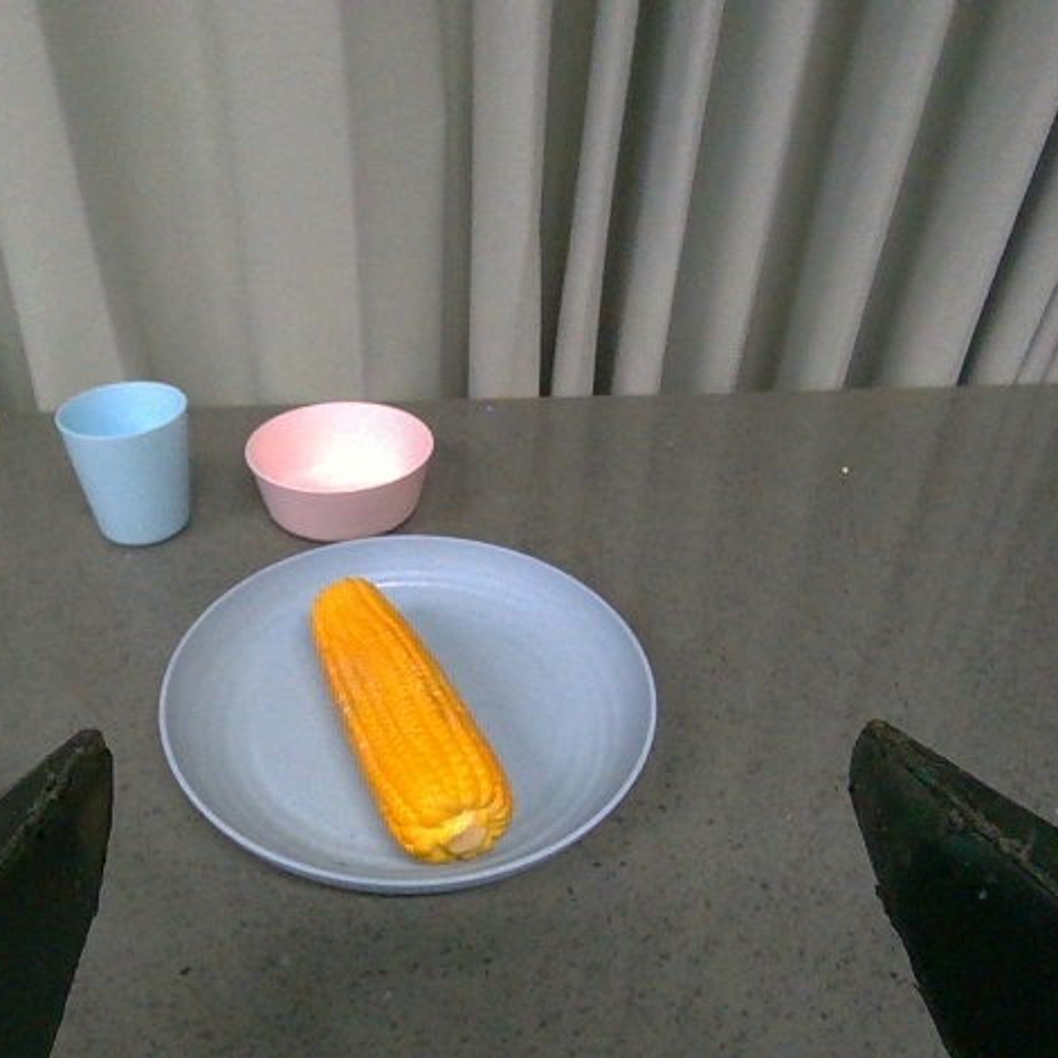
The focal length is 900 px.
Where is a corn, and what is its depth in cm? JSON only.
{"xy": [432, 769], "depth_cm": 34.8}
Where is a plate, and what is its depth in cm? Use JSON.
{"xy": [551, 672], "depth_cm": 44.5}
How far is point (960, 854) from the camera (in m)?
0.08
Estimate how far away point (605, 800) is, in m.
0.36
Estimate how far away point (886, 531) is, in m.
0.57
